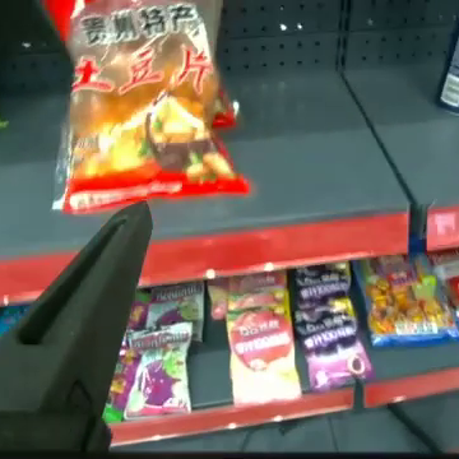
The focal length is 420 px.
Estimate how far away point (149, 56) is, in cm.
39.3
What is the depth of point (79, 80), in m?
0.40
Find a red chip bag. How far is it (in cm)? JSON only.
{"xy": [143, 109], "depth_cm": 38.2}
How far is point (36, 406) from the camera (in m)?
0.07
